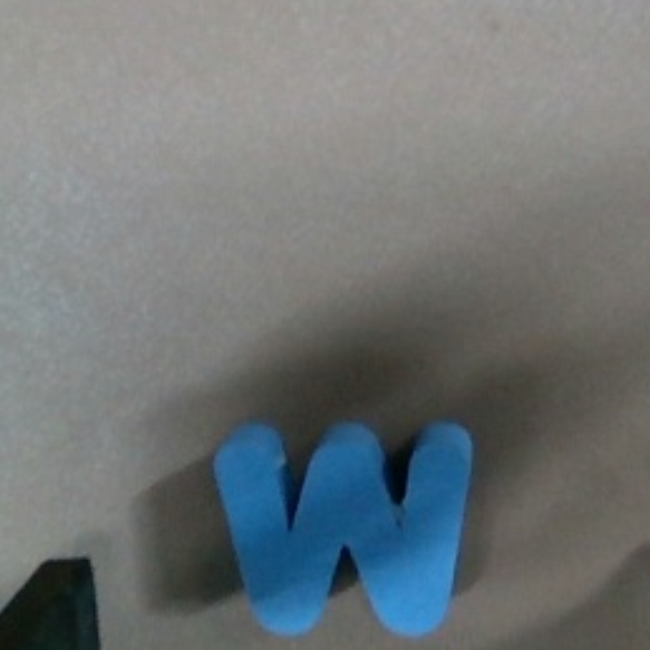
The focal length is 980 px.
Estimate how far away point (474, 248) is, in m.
0.147
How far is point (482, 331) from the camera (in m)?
0.149
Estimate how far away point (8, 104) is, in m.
0.148
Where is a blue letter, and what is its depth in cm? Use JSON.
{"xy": [288, 547], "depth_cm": 14.6}
